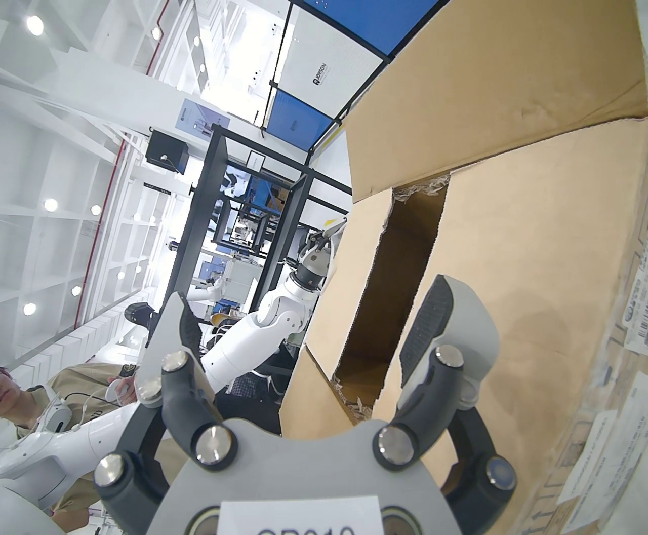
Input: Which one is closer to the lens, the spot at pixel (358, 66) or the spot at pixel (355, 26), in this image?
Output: The spot at pixel (355, 26).
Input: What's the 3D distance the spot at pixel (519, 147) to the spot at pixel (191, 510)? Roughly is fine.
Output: 23 centimetres.
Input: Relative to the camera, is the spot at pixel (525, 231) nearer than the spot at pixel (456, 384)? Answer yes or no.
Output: No.
